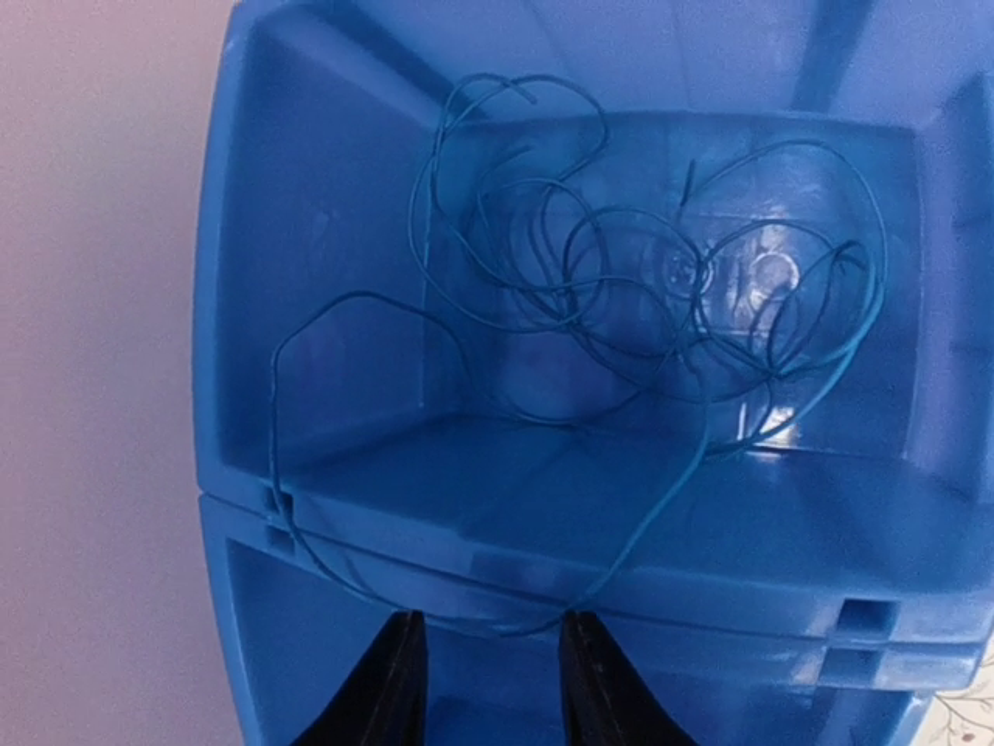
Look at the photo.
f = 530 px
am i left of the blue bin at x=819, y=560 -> Yes.
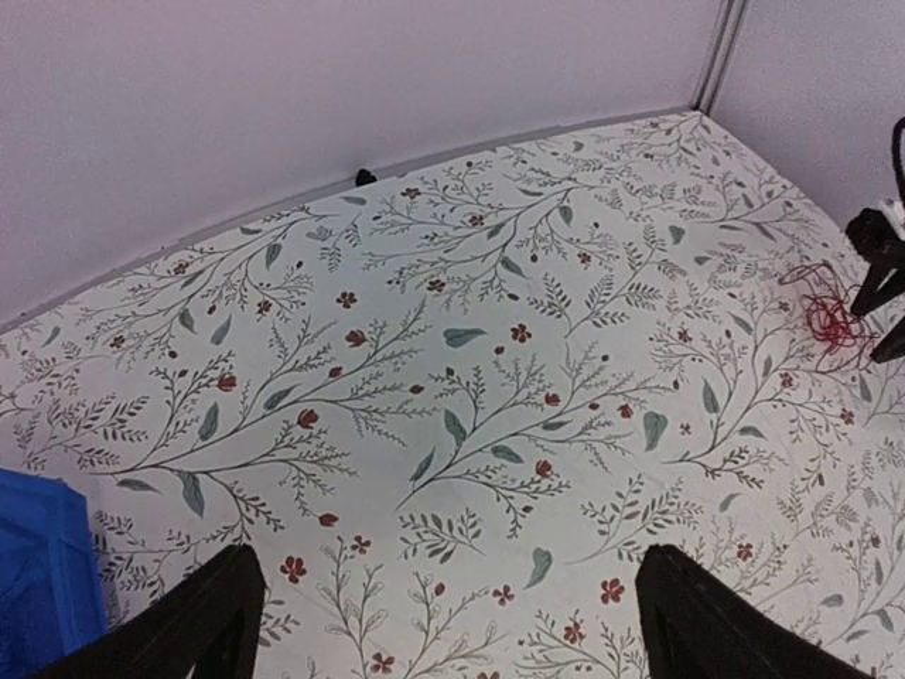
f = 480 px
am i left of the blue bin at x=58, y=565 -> No.
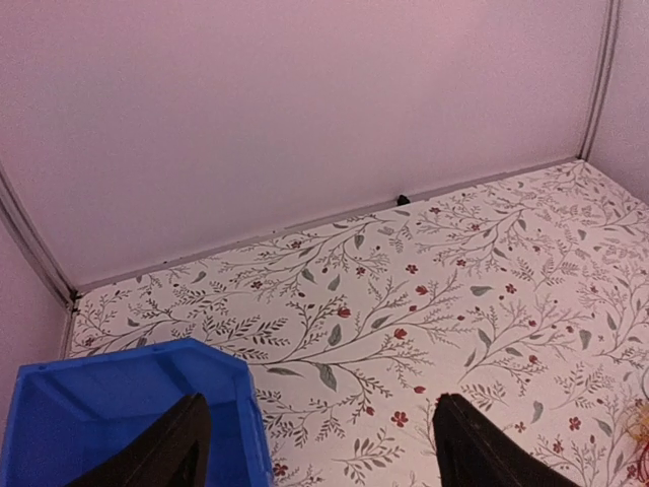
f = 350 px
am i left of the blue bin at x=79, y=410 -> No.
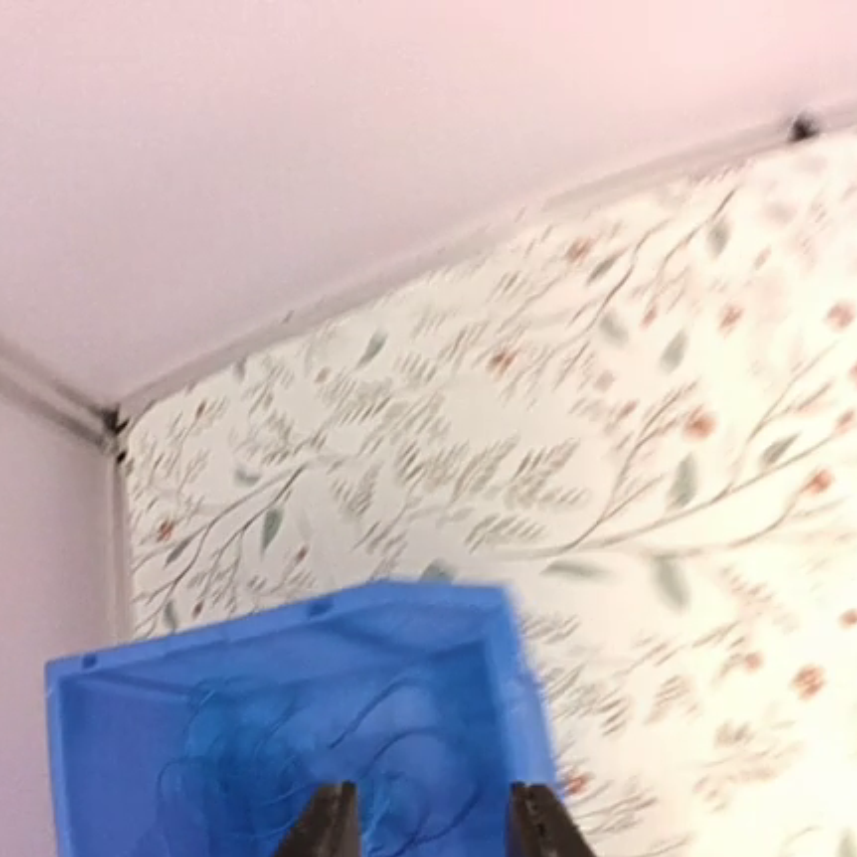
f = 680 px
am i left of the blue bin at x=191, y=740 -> No.
